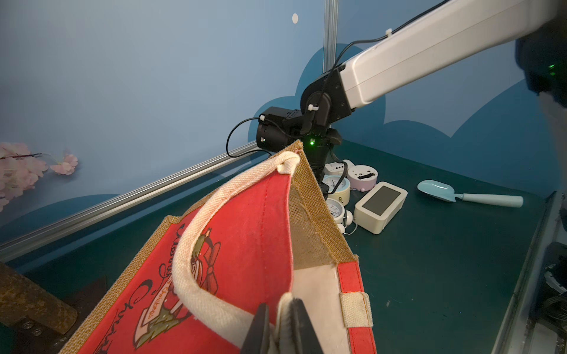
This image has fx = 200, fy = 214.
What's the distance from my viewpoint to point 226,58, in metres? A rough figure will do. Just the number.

0.58

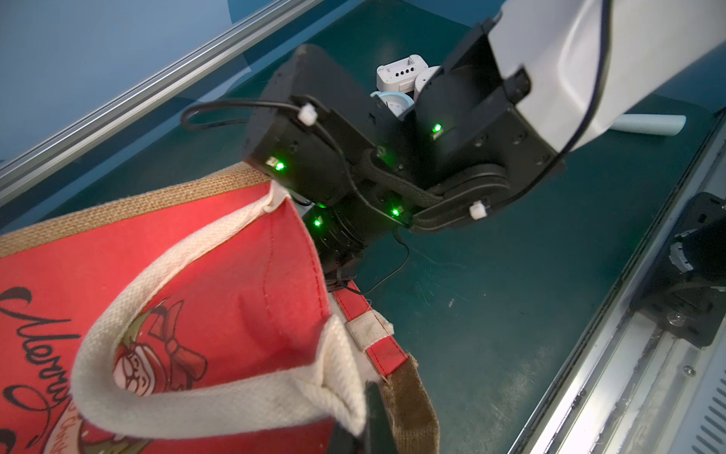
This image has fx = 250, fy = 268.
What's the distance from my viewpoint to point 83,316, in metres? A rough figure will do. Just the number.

0.17

